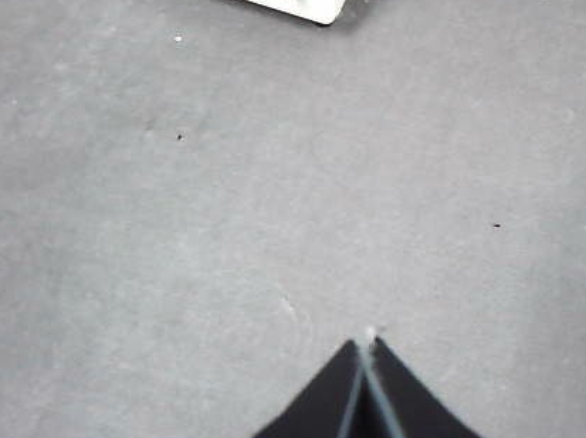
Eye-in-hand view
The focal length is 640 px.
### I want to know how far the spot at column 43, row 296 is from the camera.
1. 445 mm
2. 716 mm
1. 445 mm

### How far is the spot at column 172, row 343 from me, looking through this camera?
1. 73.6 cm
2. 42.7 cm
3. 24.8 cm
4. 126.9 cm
2. 42.7 cm

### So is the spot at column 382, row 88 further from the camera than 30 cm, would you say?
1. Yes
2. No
1. Yes

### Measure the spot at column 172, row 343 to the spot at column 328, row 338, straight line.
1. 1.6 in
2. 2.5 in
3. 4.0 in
3. 4.0 in

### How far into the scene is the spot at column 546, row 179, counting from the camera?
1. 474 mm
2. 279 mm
1. 474 mm

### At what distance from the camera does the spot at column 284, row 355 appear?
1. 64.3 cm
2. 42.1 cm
2. 42.1 cm

